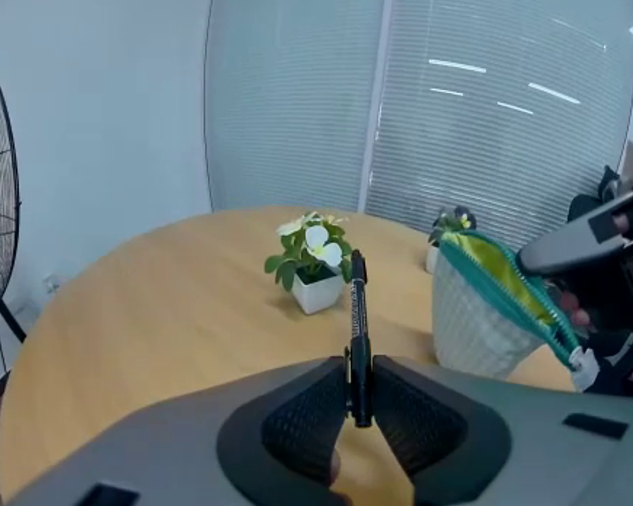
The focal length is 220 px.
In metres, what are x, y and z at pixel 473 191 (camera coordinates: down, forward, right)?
(-0.258, 0.734, 0.632)

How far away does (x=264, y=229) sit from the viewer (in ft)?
1.957

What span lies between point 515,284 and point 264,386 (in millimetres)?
177

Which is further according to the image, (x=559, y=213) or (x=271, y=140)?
(x=271, y=140)

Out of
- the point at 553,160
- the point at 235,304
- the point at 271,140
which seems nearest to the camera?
the point at 235,304

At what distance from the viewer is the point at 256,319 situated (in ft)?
1.069

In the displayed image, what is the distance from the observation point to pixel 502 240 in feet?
2.424

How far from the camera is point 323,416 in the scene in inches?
3.23

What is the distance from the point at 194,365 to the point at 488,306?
0.327 m

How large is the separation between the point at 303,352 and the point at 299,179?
966 mm

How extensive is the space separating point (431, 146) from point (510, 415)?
0.950 metres

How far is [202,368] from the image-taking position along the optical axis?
0.820 feet

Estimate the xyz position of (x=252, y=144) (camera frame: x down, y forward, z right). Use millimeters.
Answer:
(-591, 1144, -366)

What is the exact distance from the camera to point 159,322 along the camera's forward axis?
307 mm

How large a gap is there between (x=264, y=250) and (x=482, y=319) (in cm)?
43.7

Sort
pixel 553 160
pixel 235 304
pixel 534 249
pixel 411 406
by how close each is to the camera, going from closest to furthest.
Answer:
pixel 411 406
pixel 534 249
pixel 235 304
pixel 553 160

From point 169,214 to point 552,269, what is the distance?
5.364 ft

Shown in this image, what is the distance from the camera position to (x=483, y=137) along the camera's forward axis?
0.633 m

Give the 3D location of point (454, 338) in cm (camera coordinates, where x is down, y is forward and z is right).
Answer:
(8.7, 18.3, 13.5)

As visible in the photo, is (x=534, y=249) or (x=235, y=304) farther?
(x=235, y=304)

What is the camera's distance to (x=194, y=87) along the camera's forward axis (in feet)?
3.634

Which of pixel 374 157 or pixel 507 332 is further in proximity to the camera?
pixel 374 157

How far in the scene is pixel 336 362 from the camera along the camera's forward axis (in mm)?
99
